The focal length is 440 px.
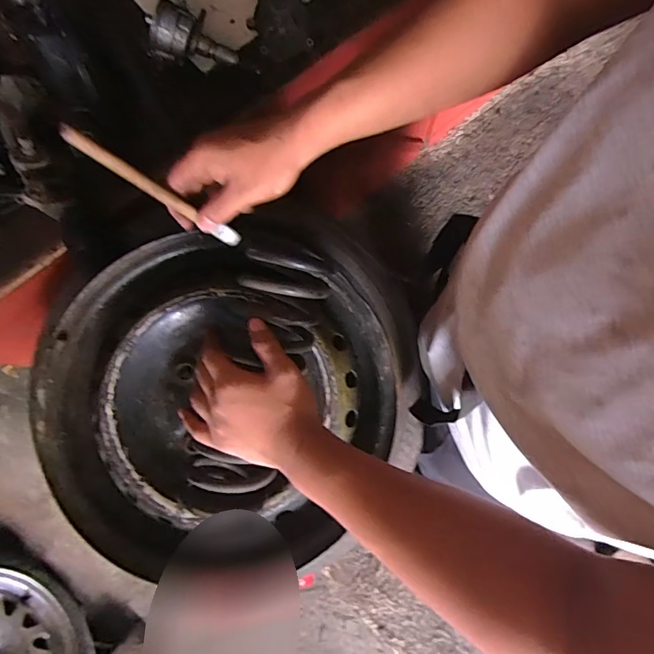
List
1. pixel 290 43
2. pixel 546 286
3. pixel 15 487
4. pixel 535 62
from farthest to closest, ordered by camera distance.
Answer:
pixel 15 487 → pixel 290 43 → pixel 535 62 → pixel 546 286

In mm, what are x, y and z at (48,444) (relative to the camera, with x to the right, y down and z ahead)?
(-294, 124, 485)

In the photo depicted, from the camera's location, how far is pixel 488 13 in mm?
287

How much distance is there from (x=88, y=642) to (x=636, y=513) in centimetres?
145.5

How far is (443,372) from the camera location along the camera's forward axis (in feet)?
1.44

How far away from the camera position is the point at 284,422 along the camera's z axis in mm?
360

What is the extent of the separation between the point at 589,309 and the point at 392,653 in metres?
1.31

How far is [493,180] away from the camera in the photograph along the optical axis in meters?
1.33

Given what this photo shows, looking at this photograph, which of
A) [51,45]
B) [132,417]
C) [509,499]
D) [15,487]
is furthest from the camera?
[15,487]

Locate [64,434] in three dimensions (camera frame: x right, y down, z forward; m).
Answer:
(-0.284, 0.116, 0.496)

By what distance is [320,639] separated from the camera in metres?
1.26

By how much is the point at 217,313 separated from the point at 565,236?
36.7 centimetres

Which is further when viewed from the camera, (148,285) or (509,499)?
(148,285)

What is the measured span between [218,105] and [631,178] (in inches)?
24.73

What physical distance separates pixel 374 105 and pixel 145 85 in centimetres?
49.9

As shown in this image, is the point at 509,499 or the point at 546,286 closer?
the point at 546,286

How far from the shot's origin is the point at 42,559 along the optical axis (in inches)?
51.66

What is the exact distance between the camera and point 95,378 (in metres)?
0.51

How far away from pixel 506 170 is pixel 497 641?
1.36 m

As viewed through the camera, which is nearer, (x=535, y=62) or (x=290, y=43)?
(x=535, y=62)

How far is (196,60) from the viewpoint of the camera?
688 mm

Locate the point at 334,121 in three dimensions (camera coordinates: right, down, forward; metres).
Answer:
(0.006, -0.164, 0.340)

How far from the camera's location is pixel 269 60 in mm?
675
